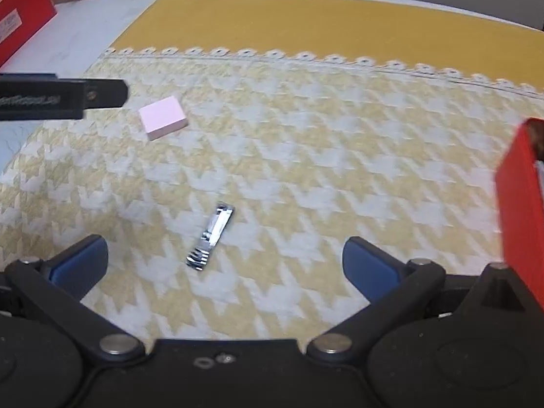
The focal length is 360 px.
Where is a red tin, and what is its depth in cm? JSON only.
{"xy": [527, 212], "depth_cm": 18.1}
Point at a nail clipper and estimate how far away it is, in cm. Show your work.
Location: (211, 235)
Opposite edges: (191, 268), (229, 205)
Size in pixels = √((229 - 191)² + (268 - 205)²) = 74 px
Real size ≈ 5.7 cm
Depth = focal length · real size / size in pixels = 360 · 5.7 / 74 = 27.7 cm
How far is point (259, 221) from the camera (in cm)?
27.2
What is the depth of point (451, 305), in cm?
7.6
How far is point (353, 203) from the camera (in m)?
0.268
